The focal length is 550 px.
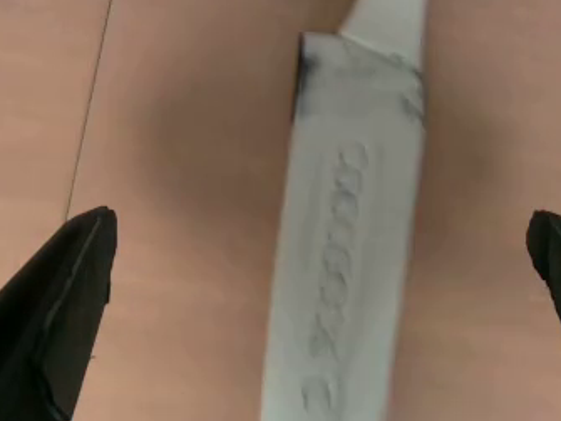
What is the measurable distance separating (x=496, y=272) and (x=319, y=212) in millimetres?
67

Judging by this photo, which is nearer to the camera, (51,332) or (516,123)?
(51,332)

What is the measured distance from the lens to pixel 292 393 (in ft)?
0.53

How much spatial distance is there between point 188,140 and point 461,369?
124mm

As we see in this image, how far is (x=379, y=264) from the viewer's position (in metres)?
0.17

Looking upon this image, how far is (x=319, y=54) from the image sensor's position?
0.18 metres

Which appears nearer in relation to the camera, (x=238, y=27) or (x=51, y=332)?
(x=51, y=332)

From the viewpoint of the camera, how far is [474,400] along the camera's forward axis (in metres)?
0.18

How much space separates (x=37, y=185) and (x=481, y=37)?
0.16 metres

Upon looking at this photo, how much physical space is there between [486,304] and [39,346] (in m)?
0.15

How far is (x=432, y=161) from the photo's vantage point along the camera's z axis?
189 mm

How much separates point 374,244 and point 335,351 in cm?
3.5

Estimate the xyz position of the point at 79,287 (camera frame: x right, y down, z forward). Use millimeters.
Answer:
(-38, 15, 102)

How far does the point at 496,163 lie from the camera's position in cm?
18.8

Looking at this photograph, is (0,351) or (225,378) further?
(225,378)

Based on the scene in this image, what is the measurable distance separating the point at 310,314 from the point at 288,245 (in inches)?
0.87

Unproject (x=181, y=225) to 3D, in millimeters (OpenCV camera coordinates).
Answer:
(-35, 6, 193)

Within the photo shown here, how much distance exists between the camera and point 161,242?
0.19 metres

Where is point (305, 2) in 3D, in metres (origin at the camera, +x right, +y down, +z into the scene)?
(0.009, -0.072, 0.193)

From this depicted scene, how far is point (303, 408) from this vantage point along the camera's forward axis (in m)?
0.16

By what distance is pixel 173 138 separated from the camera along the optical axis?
7.63 inches
